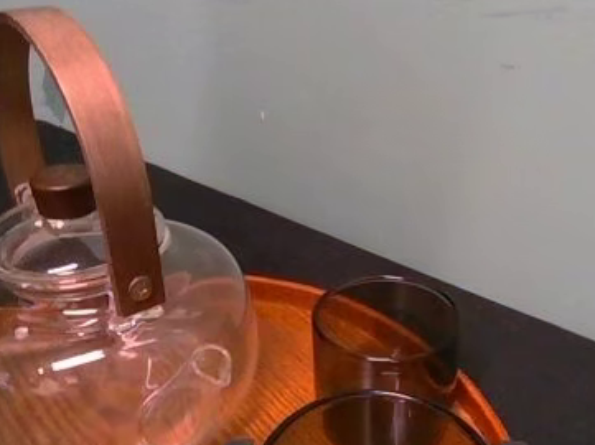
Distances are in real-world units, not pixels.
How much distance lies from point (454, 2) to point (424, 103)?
0.064 metres

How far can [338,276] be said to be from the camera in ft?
1.501

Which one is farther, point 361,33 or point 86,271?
point 361,33

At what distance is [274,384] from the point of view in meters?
0.341

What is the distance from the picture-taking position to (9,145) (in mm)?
324

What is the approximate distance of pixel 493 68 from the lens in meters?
0.375

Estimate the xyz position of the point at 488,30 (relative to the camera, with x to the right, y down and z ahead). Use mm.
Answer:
(110, -110, 371)

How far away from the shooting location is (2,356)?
0.850 ft

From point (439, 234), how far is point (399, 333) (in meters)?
0.150

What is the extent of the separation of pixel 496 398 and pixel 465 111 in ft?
0.575

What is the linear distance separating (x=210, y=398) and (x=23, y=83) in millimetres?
168

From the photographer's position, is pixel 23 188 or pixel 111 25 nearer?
pixel 23 188

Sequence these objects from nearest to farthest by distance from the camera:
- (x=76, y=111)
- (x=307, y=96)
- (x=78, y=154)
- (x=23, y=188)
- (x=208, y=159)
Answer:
1. (x=76, y=111)
2. (x=23, y=188)
3. (x=307, y=96)
4. (x=208, y=159)
5. (x=78, y=154)

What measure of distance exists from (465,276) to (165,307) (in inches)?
9.46

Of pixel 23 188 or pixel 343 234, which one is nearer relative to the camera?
pixel 23 188

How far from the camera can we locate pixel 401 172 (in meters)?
0.450

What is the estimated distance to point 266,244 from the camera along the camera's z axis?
1.657 ft

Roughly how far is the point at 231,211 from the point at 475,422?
0.317 meters

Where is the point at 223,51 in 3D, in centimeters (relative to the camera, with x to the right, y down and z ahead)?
(-5.9, -13.9, 54.9)

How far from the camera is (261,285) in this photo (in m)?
0.411

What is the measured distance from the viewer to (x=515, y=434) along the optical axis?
11.86 inches

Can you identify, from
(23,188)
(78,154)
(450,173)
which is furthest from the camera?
(78,154)

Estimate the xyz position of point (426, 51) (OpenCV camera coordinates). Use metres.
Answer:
(0.080, -0.106, 0.406)
